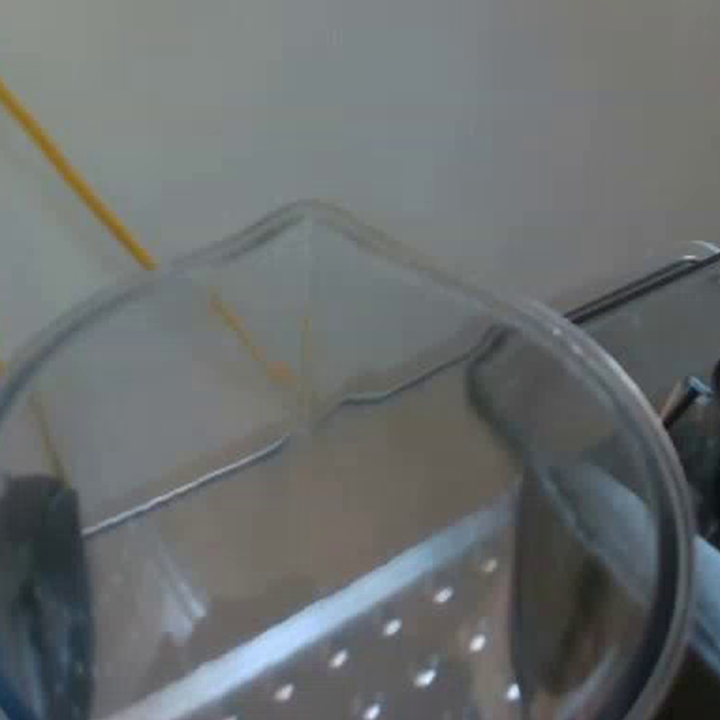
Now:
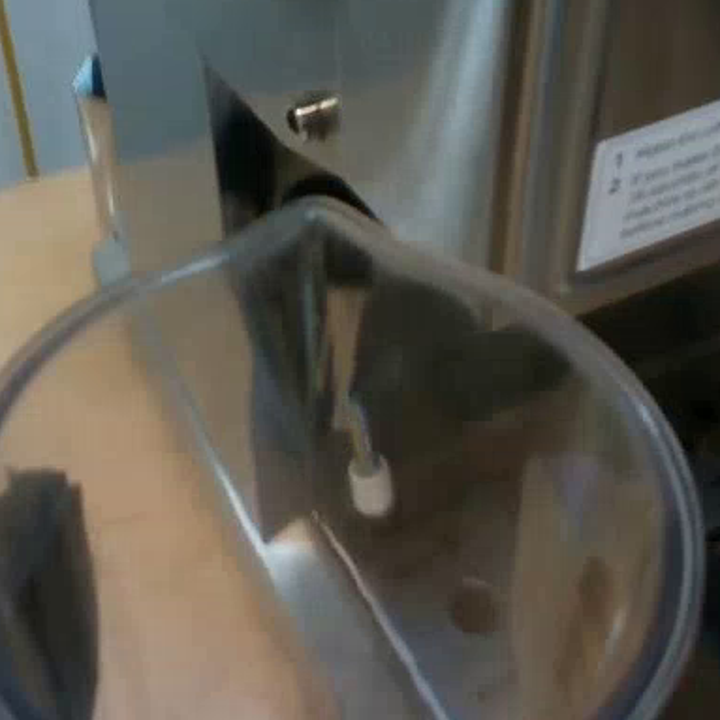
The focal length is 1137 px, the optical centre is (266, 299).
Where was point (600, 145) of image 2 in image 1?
out of view
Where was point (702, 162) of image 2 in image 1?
out of view
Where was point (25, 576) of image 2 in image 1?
on the gripper
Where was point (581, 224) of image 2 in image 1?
out of view
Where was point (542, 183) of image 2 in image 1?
out of view
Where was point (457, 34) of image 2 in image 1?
out of view
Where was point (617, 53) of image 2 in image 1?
out of view
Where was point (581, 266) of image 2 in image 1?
out of view
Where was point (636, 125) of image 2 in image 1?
out of view
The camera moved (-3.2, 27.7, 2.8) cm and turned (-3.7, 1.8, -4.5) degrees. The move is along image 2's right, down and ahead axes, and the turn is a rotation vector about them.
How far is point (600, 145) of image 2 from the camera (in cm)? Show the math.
Same point in image 1: out of view, so can't triangulate
Depth ~ 16.6 cm
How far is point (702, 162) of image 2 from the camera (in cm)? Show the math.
Same point in image 1: out of view, so can't triangulate
Depth ~ 17.6 cm
